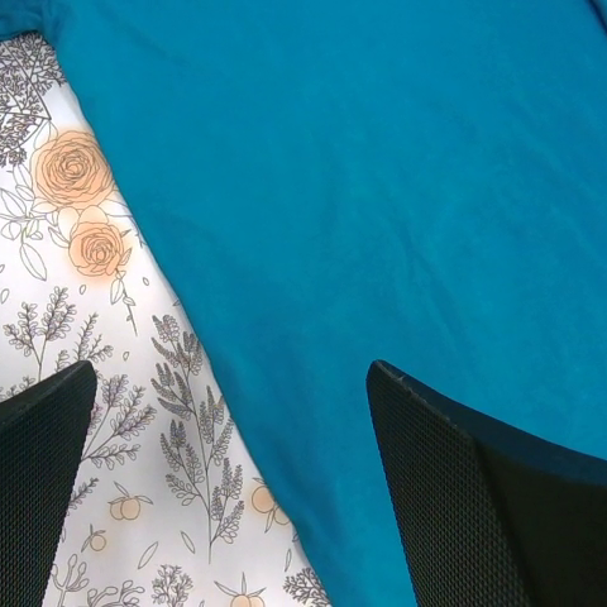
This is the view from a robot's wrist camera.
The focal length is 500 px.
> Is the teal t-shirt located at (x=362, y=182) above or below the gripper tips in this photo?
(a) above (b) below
a
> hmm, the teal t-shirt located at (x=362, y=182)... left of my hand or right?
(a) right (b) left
a
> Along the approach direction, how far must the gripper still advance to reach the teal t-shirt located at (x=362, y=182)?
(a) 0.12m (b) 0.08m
a
